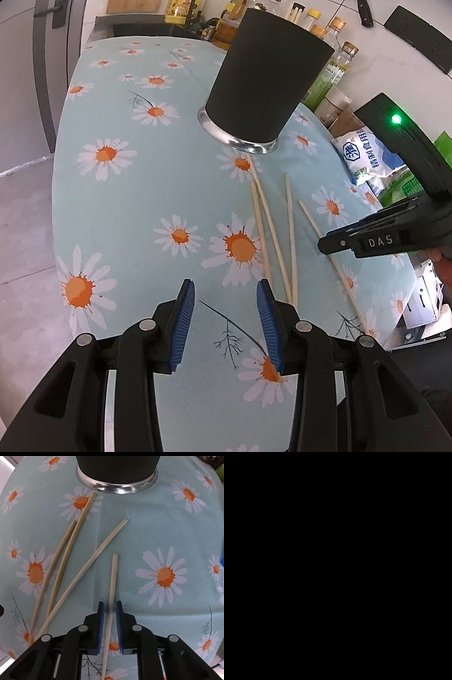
the point at column 77, row 520 depth from viewpoint: 11 centimetres
the tablecloth located at column 149, row 524 camera depth: 11 centimetres
depth of the point at column 34, row 588: 11 centimetres
dist the point at column 34, row 588 to the point at column 45, row 491: 12 centimetres
depth at the point at column 112, row 656: 11 centimetres
